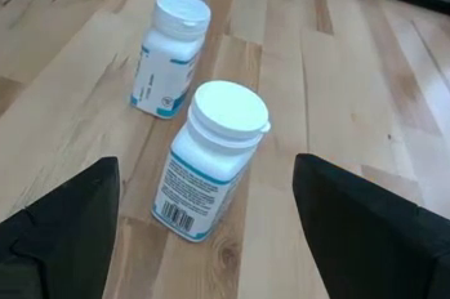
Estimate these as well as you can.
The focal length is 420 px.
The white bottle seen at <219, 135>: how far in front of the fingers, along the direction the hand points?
About 0.087 meters.
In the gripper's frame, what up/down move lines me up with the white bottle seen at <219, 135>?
In the end effector's frame, the vertical correction needed to align with the white bottle seen at <219, 135> is 0.029 meters down.
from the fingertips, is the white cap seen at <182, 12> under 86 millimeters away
no
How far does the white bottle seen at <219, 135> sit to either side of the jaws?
0.015 meters right to line up with the white bottle seen at <219, 135>.
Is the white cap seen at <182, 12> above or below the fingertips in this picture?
In the picture, the white cap seen at <182, 12> is above the fingertips.
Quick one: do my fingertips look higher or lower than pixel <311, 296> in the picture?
In the picture, the fingertips appear higher than pixel <311, 296>.
